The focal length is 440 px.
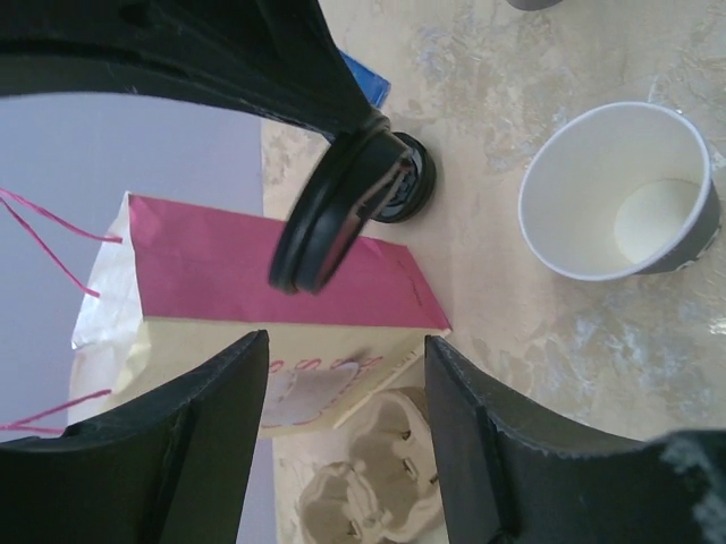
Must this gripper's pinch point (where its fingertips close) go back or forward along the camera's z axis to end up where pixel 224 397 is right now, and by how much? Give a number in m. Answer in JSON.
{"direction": "back", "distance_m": 0.046}

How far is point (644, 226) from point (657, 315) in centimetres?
6.1

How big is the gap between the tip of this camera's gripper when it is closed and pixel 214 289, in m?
0.16

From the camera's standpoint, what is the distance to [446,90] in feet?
1.45

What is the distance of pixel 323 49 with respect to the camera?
0.15 meters

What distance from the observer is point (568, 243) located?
0.26 metres

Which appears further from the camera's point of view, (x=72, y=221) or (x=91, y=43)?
(x=72, y=221)

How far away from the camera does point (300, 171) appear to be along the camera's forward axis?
637 mm

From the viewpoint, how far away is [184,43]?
0.11 m

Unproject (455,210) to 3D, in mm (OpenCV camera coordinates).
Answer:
(81, -62, 423)

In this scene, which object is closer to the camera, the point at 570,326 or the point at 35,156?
the point at 570,326

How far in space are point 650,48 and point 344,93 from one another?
0.28m

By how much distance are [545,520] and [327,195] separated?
123 mm

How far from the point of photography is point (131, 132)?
0.60m

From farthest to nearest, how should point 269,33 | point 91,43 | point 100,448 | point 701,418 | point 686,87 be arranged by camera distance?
1. point 686,87
2. point 701,418
3. point 269,33
4. point 91,43
5. point 100,448

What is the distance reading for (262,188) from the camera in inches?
28.31

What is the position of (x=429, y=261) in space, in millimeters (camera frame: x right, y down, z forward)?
(59, -14, 441)

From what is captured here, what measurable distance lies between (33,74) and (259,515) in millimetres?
620

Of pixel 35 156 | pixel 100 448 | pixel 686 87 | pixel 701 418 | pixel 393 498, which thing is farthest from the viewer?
pixel 35 156

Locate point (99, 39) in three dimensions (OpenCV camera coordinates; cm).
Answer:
(-6.5, -5.7, 10.5)

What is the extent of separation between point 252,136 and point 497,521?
74.7 cm

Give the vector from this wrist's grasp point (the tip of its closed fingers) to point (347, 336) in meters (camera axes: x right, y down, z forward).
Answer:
(-0.009, 0.022, 0.192)

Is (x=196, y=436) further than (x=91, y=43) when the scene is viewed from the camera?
No

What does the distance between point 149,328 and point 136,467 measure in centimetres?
19.8

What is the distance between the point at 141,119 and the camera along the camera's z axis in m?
0.62

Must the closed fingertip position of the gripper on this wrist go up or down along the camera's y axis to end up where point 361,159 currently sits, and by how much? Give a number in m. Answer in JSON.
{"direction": "up", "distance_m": 0.067}

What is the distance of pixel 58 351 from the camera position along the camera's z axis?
0.49 metres
